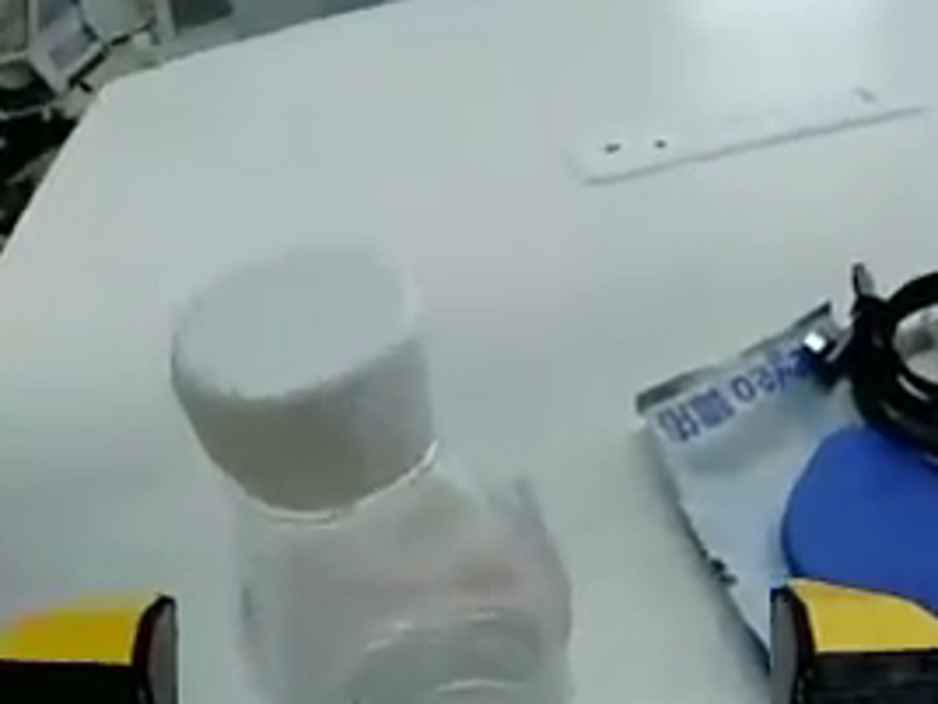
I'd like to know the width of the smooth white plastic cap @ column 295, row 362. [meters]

I'd estimate 0.027 meters.

